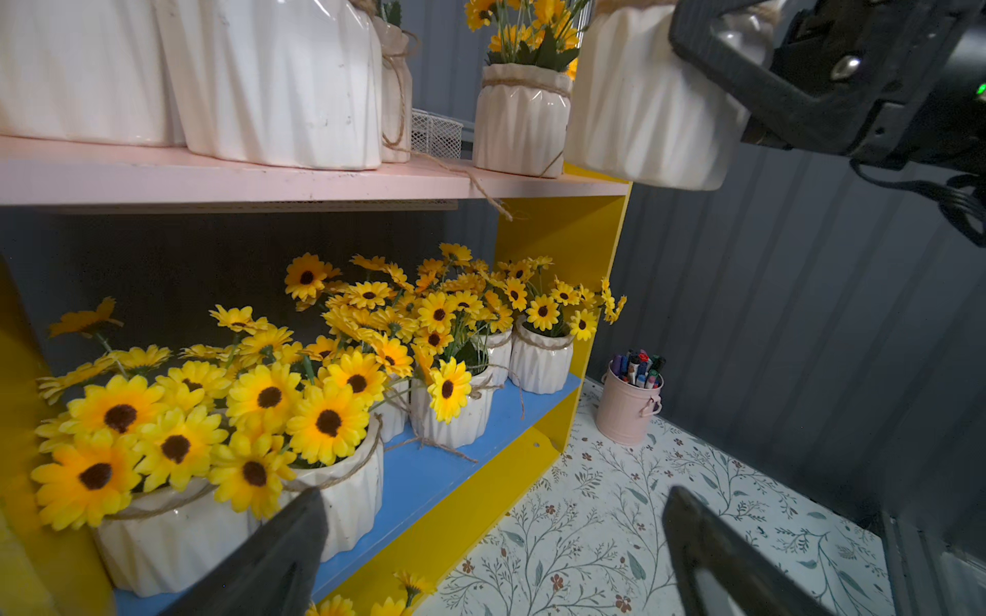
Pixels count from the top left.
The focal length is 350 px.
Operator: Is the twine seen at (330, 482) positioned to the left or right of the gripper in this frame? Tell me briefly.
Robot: Left, as far as I can tell.
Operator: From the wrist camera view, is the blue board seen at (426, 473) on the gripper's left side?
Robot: yes
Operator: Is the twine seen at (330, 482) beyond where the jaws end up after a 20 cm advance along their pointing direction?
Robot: no
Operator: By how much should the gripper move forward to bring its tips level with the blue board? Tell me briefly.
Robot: 17.2 cm more.
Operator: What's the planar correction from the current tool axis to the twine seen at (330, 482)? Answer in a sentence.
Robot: Move 11.3 cm left and 12.2 cm down.
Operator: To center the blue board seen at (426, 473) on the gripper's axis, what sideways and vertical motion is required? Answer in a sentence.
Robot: Move 6.6 cm left and 20.3 cm down.
